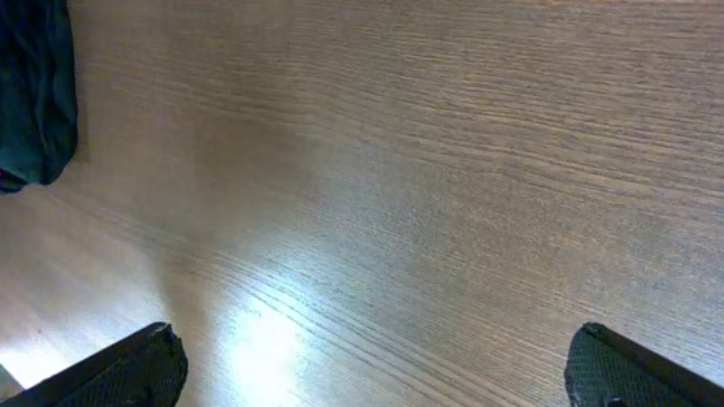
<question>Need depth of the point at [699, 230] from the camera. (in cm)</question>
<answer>20.9</answer>
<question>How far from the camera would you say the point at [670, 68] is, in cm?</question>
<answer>20.5</answer>
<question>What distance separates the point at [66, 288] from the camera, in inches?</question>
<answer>24.3</answer>
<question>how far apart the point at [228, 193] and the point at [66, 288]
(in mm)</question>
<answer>392</answer>
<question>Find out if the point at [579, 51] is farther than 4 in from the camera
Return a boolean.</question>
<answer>True</answer>
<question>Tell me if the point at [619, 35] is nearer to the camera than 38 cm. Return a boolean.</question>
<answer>True</answer>
